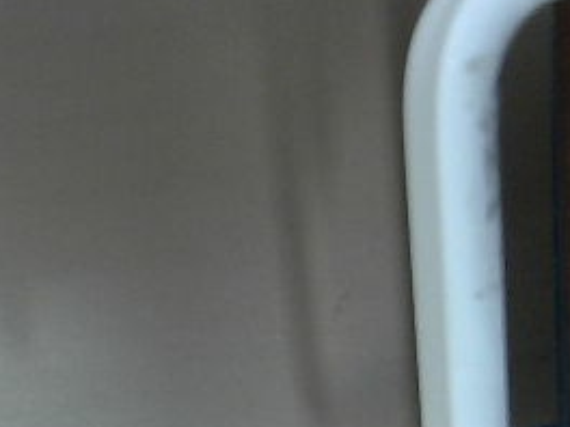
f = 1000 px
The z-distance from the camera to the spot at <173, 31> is 26.1 centimeters.
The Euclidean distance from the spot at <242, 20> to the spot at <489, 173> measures 15.4 centimeters.
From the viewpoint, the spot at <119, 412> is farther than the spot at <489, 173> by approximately 15.1 centimeters.
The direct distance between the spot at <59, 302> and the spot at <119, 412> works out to 3.6 centimeters.
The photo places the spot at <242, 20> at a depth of 26.5 centimeters.
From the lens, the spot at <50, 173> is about 25.8 centimeters away.
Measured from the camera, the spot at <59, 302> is 26.4 centimeters away.
